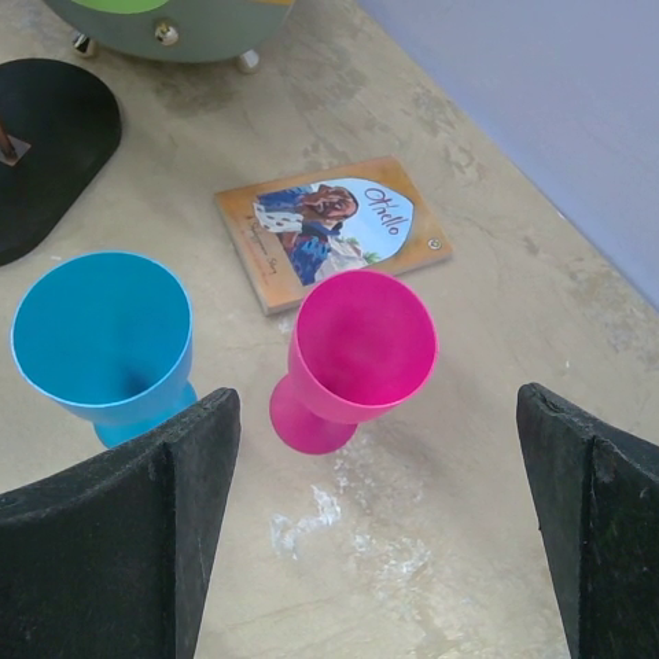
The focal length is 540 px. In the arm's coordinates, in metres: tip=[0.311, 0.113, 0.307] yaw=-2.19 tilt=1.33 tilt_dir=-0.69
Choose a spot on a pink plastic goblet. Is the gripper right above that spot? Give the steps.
Pink plastic goblet: pixel (363, 349)
Where the gripper would land: (266, 512)
Gap right in the picture ≈ 0.048 m
Gap up in the picture ≈ 0.099 m
Picture right, in the arm's axes = (cos(yaw), sin(yaw)) = (cos(-2.19), sin(-2.19)) = (-0.580, -0.814)
Picture up, in the arm's axes = (-sin(yaw), cos(yaw)) = (0.814, -0.580)
Move = gap right × picture right + gap up × picture up = 0.048 × (-0.580, -0.814) + 0.099 × (0.814, -0.580) = (0.053, -0.096) m
New position = tip + move = (0.311, 0.113) + (0.053, -0.096) = (0.364, 0.017) m
Distance to move = √(0.053² + (-0.096)²) = 0.110 m
Lined up (within 0.02 m)? 0.110 ≥ 0.02, so no
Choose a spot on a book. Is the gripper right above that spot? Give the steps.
Book: pixel (308, 227)
Where the gripper would land: (266, 512)
Gap right in the picture ≈ 0.016 m
Gap up in the picture ≈ 0.255 m
Picture right, in the arm's axes = (cos(yaw), sin(yaw)) = (cos(-2.19), sin(-2.19)) = (-0.580, -0.814)
Picture up, in the arm's axes = (-sin(yaw), cos(yaw)) = (0.814, -0.580)
Move = gap right × picture right + gap up × picture up = 0.016 × (-0.580, -0.814) + 0.255 × (0.814, -0.580) = (0.198, -0.161) m
New position = tip + move = (0.311, 0.113) + (0.198, -0.161) = (0.509, -0.048) m
Distance to move = √(0.198² + (-0.161)²) = 0.255 m
Lined up (within 0.02 m)? 0.255 ≥ 0.02, so no
